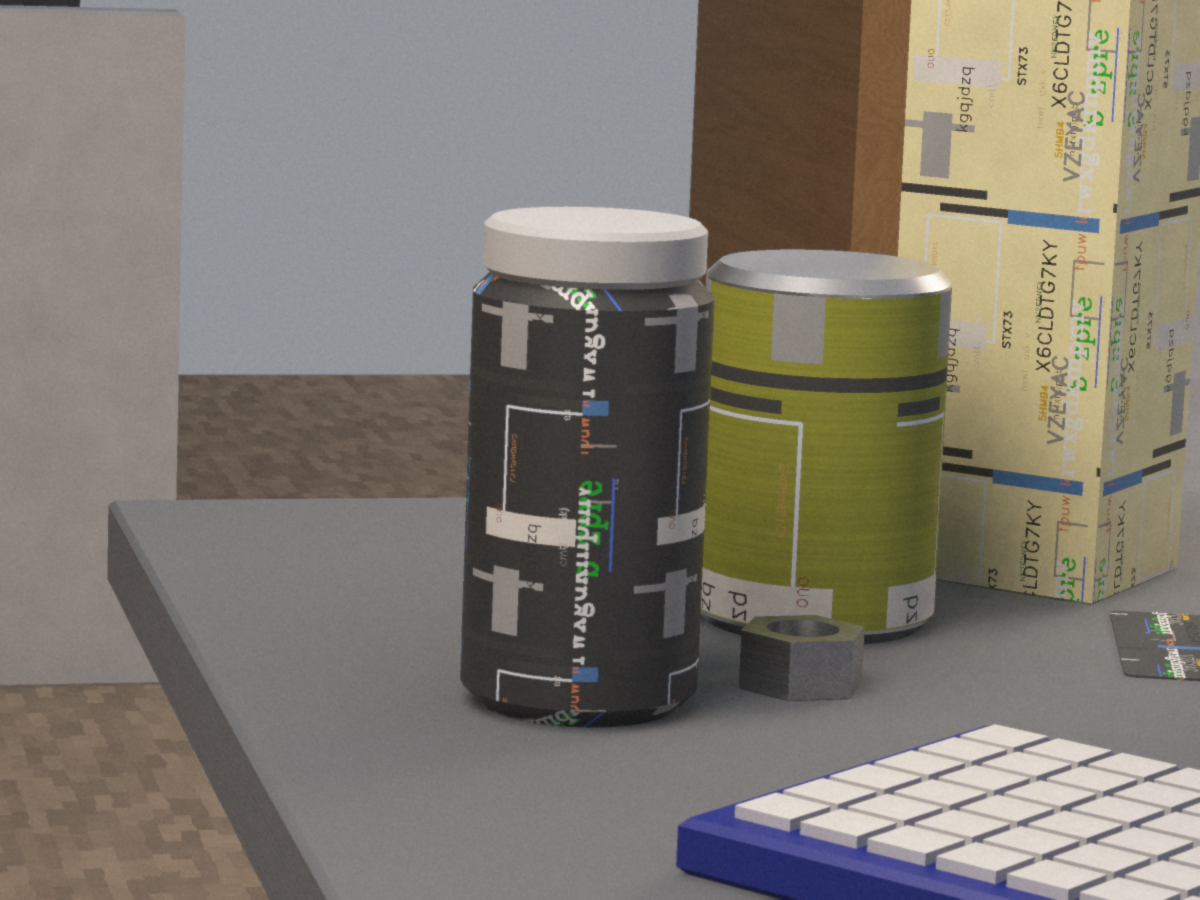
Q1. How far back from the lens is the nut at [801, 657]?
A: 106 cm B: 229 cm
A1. A

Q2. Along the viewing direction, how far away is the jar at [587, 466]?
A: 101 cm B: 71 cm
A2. A

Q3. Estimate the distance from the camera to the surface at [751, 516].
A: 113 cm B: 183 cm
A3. A

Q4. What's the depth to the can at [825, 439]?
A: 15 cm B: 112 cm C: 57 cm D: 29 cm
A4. B

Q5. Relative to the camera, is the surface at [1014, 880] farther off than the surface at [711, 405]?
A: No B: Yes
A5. A

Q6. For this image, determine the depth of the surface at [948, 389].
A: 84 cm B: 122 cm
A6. B

